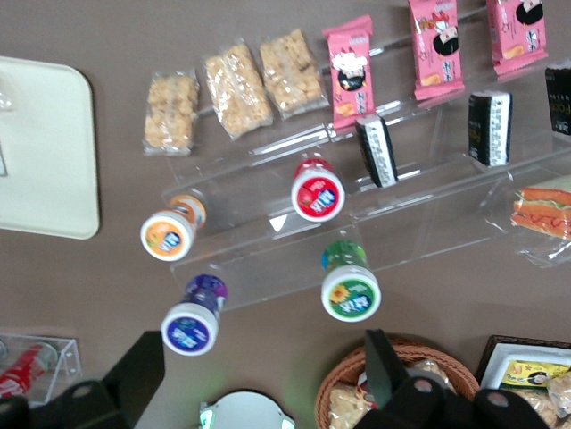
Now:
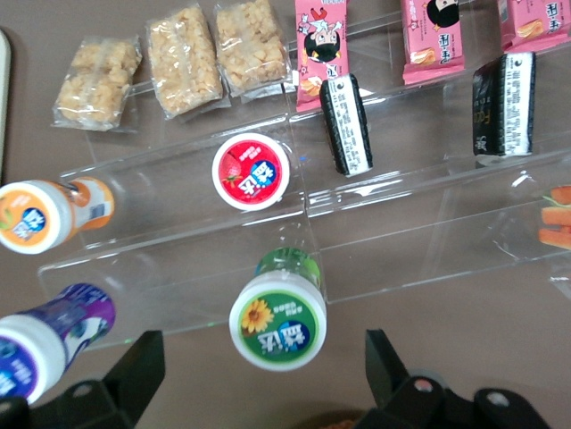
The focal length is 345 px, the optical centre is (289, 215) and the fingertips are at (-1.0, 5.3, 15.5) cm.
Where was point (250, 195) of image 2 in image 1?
[318, 212]
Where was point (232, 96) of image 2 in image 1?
[281, 119]
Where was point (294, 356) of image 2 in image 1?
[362, 313]
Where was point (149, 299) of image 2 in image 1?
[249, 280]
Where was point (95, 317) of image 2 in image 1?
[220, 296]
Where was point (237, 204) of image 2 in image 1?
[309, 218]
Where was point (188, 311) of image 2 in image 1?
[276, 285]
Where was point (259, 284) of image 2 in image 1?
[338, 276]
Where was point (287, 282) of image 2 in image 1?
[356, 273]
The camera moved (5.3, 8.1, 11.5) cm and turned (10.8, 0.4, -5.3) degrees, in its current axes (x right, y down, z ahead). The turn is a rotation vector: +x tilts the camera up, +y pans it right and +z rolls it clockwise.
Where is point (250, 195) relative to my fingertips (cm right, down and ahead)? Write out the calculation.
In image 1: (318, 212)
Lens distortion: small
Corrected for the turn = (318, 212) rotated by (-10.8, -0.4, 5.3) degrees = (313, 280)
Shift in y = 280 - 195 = 85 px
Pixels from centre = 280 - 215 = 65 px
Depth = (focal length * move down - pixels from centre * move ahead) / shift = (345 * 8.1 - 65 * 11.5) / 85 = (2794.5 - 747.5) / 85 = 2047 / 85 = 24.1 cm
Right of the camera = (x - centre x) * depth / focal length = (250 - 289) * 24.1 / 345 = -2.7 cm
Down from the camera = (y - centre y) * depth / focal length = (195 - 215) * 24.1 / 345 = -1.4 cm
From the fingertips = (right, down, depth) - fingertips = (-2.7, -1.4, 24.1) - (-1.0, 5.3, 15.5) = (-1.7, -6.7, 8.6) cm
Between the fingers? no
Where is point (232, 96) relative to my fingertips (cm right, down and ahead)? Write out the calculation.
In image 1: (281, 119)
Lens distortion: small
Corrected for the turn = (281, 119) rotated by (-10.8, -0.4, 5.3) degrees = (285, 186)
Shift in y = 186 - 96 = 90 px
Pixels from centre = 186 - 215 = -29 px
Depth = (focal length * move down - pixels from centre * move ahead) / shift = (345 * 8.1 - (-29) * 11.5) / 90 = (2794.5 - (-333.5)) / 90 = 3128 / 90 = 34.8 cm
Right of the camera = (x - centre x) * depth / focal length = (232 - 289) * 34.8 / 345 = -5.7 cm
Down from the camera = (y - centre y) * depth / focal length = (96 - 215) * 34.8 / 345 = -12.0 cm
From the fingertips = (right, down, depth) - fingertips = (-5.7, -12.0, 34.8) - (-1.0, 5.3, 15.5) = (-4.7, -17.3, 19.3) cm
Between the fingers? no
